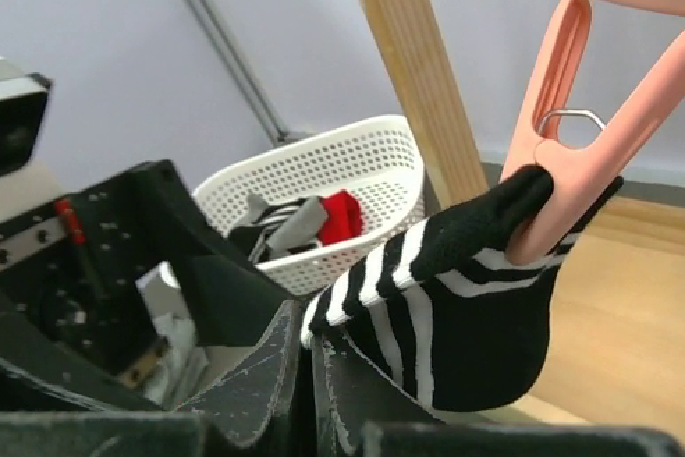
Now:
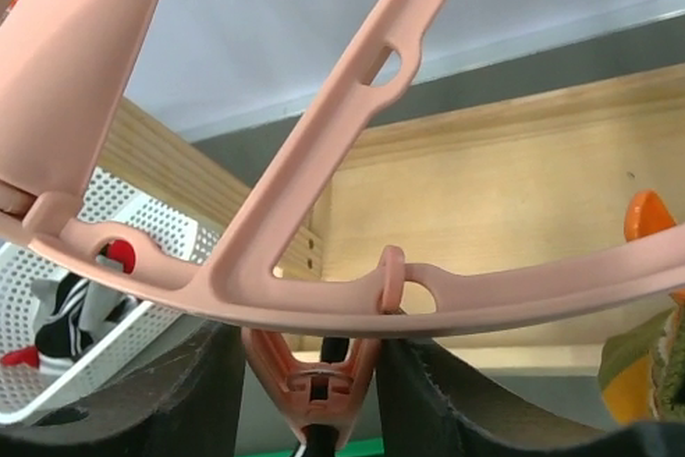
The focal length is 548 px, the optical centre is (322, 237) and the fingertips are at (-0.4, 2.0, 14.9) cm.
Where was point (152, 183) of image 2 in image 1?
[419, 110]
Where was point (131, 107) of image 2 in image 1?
[437, 38]
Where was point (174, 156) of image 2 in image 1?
[445, 100]
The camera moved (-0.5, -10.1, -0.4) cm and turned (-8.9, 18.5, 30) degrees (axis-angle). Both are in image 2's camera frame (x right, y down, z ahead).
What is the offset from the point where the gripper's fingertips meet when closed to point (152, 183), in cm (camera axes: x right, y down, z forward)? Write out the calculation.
In image 1: (419, 110)
Lens distortion: small
With the camera's turn undone = (419, 110) rotated by (8.9, -18.5, -30) degrees = (143, 30)
Parallax in y = 30 − 183 = -153 px
Pixels from centre = 30 − 237 = -207 px
Depth = (focal length × move down − pixels from centre × move ahead) ÷ parallax = (548 × (-10.1) − (-207) × (-0.4)) ÷ (-153) = (-5534.8 − 82.8) ÷ (-153) = -5617.6 ÷ (-153) = 36.7 cm
Right of the camera = (x − centre x) × depth ÷ focal length = (152 − 322) × 36.7 ÷ 548 = -11.4 cm
Down from the camera = (y − centre y) × depth ÷ focal length = (183 − 237) × 36.7 ÷ 548 = -3.6 cm
From the fingertips = (right, down, depth) − fingertips = (-11.4, -3.6, 36.7) − (-0.4, 2.0, 14.9) = (-11.0, -5.6, 21.8) cm
Is that point where the fingertips would close? no
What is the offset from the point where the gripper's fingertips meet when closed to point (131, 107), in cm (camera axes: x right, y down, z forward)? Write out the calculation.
In image 1: (437, 38)
Lens distortion: small
With the camera's turn undone = (437, 38) rotated by (8.9, -18.5, -30) degrees = (118, -53)
Parallax in y = -53 − 107 = -160 px
Pixels from centre = -53 − 237 = -290 px
Depth = (focal length × move down − pixels from centre × move ahead) ÷ parallax = (548 × (-10.1) − (-290) × (-0.4)) ÷ (-160) = (-5534.8 − 116) ÷ (-160) = -5650.8 ÷ (-160) = 35.3 cm
Right of the camera = (x − centre x) × depth ÷ focal length = (131 − 322) × 35.3 ÷ 548 = -12.3 cm
Down from the camera = (y − centre y) × depth ÷ focal length = (107 − 237) × 35.3 ÷ 548 = -8.4 cm
From the fingertips = (right, down, depth) − fingertips = (-12.3, -8.4, 35.3) − (-0.4, 2.0, 14.9) = (-11.9, -10.4, 20.4) cm
Is that point where the fingertips would close? no
